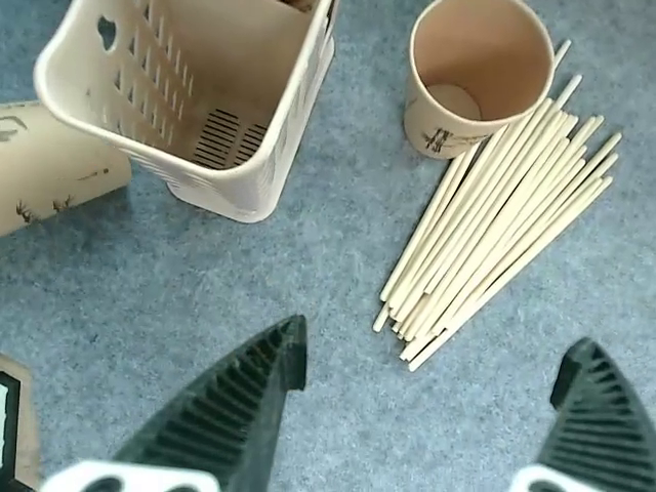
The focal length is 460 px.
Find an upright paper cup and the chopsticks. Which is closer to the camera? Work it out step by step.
Upright paper cup: pixel (482, 52), depth ≈ 27.7 cm
Chopsticks: pixel (492, 215), depth ≈ 30.8 cm
Comparison: 27.7 < 30.8
Closer to the camera: upright paper cup
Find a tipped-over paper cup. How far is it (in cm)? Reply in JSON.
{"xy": [51, 174], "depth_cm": 23.6}
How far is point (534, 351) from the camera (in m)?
0.32
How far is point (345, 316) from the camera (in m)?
0.30
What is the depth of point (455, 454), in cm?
30.7
